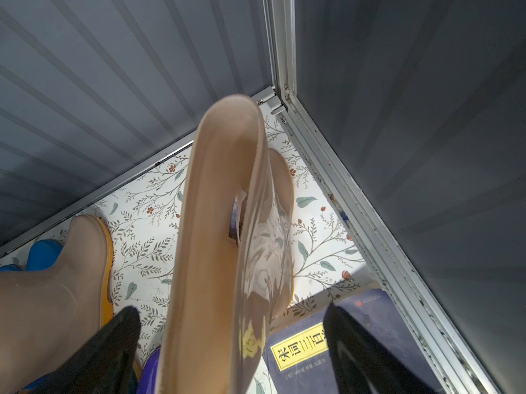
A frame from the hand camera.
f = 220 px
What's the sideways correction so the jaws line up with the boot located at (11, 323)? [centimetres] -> Approximately 27.1 cm left.
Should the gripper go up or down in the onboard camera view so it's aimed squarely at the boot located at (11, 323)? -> In the picture, down.
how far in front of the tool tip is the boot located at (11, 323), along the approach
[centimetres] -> Something like 10.8 cm.
